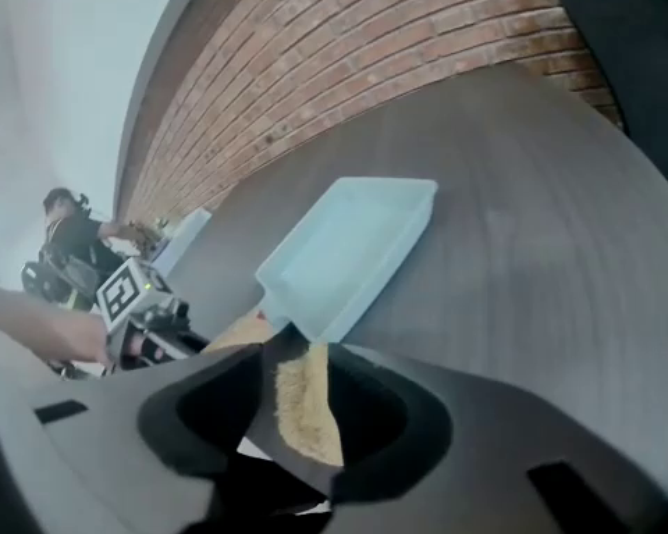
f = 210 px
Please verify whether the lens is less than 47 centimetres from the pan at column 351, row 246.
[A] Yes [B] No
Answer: A
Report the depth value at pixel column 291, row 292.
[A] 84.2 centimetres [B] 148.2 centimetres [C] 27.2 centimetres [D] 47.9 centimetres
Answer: C
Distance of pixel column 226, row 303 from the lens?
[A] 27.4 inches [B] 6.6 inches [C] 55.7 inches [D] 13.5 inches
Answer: D
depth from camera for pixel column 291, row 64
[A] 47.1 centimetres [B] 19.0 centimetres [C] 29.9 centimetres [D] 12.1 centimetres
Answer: A
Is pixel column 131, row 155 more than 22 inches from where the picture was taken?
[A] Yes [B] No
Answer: A
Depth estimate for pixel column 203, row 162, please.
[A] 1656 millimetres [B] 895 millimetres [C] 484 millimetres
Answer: B
